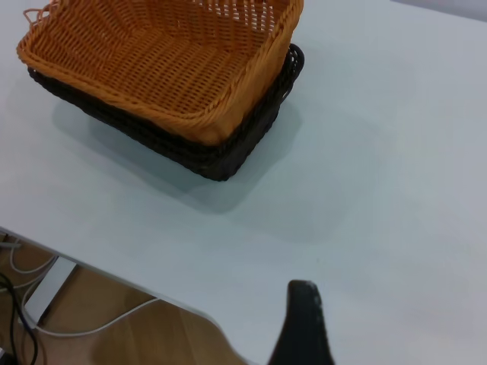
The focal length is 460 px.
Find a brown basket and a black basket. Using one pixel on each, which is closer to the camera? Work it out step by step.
Brown basket: pixel (188, 65), depth ~ 63.0 cm
Black basket: pixel (217, 163), depth ~ 48.9 cm
Compare the depths: 48.9 < 63.0
Answer: black basket
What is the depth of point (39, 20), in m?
0.57
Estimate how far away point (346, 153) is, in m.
0.57
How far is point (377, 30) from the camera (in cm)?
69.4
